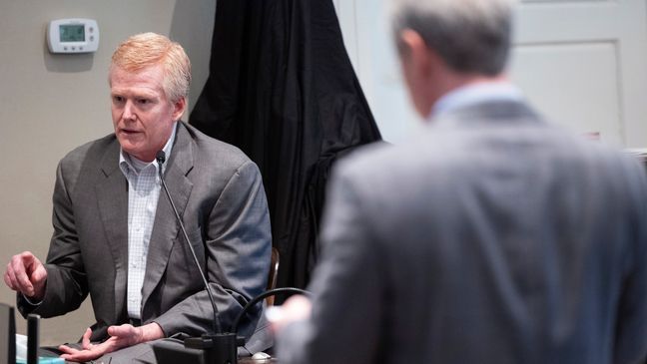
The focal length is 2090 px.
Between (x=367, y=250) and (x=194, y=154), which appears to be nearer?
(x=367, y=250)

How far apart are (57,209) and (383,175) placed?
3.46m

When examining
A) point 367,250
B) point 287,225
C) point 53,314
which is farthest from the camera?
point 287,225

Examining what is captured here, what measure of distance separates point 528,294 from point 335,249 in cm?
23

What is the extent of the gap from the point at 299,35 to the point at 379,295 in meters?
4.92

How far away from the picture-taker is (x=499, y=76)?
2.44 meters

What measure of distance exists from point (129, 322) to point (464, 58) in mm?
3102

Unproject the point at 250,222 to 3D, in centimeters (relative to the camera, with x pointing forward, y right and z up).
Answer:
(538, -19, -11)

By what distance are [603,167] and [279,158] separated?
4706 millimetres

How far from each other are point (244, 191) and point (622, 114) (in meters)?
3.11

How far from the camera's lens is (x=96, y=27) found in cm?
727

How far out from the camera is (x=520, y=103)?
246 centimetres

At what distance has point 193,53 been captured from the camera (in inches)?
295

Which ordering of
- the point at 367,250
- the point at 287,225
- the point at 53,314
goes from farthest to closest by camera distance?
the point at 287,225 → the point at 53,314 → the point at 367,250

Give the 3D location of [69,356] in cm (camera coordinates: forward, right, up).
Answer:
(481, -59, -40)

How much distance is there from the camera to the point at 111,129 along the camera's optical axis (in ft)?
24.1

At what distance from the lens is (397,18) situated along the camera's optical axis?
245 cm

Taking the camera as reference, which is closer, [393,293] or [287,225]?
[393,293]

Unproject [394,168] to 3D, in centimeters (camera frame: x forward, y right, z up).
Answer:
(232, 8, 2)

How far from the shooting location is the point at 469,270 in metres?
2.33

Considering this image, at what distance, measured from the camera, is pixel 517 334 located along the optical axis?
2.36 meters

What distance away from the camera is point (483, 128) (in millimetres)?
2410
